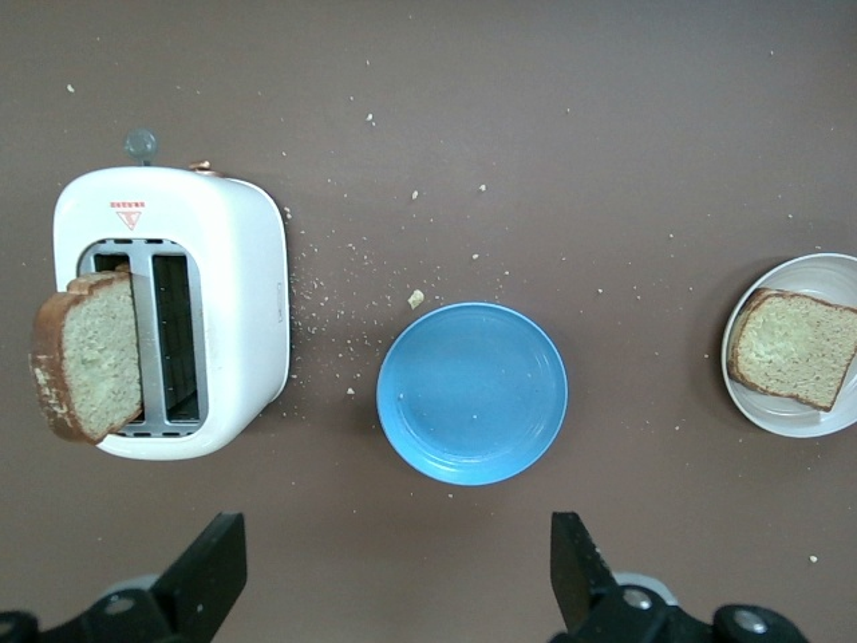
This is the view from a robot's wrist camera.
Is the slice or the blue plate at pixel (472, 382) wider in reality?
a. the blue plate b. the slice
a.
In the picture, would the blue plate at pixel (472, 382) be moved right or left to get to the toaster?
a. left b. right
a.
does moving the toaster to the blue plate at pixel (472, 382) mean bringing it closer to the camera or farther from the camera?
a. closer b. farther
b.
